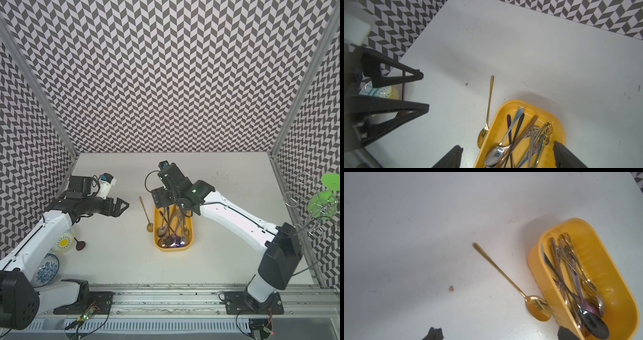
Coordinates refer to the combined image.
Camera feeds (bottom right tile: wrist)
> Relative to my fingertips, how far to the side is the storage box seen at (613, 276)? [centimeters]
Right by 27.0 cm.
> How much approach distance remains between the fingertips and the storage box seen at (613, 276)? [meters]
0.174 m.
